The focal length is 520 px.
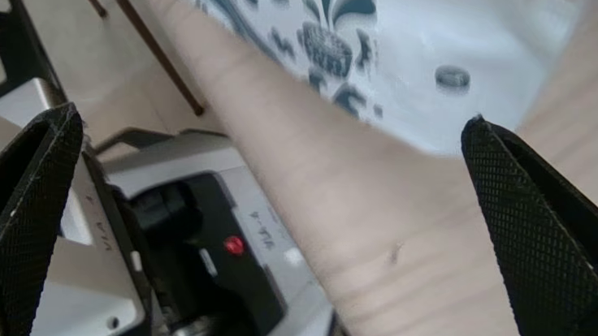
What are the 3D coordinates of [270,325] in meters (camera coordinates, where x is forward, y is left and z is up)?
(0.819, 0.044, -0.242)

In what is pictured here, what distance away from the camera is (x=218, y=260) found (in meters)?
0.860

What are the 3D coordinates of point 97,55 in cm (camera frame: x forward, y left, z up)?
(139.0, 56.1, 31.4)

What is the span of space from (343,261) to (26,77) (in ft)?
1.500

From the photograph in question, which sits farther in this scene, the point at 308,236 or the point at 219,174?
the point at 219,174

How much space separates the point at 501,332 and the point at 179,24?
26.0 centimetres

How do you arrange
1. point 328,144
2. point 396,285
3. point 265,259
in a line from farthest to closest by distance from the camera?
point 265,259
point 328,144
point 396,285

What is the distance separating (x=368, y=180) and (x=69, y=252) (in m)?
0.252

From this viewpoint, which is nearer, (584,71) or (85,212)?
(584,71)

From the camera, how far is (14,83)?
55.0 cm

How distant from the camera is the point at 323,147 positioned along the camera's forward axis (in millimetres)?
289

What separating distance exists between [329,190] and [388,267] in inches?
1.91

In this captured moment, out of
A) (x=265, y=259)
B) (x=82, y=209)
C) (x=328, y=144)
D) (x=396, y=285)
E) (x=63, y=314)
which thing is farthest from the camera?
(x=265, y=259)

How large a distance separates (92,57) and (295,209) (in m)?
1.293

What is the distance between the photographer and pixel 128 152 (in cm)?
96.9

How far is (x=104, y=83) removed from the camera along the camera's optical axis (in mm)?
1357

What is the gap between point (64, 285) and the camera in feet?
1.187

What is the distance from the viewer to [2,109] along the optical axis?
537mm

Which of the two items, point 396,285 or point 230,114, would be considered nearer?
point 396,285

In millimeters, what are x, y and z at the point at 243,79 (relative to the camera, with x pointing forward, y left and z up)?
(313, 34, 53)

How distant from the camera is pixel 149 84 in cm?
132.5

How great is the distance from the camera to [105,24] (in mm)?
1415

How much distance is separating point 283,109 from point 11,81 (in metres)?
0.408
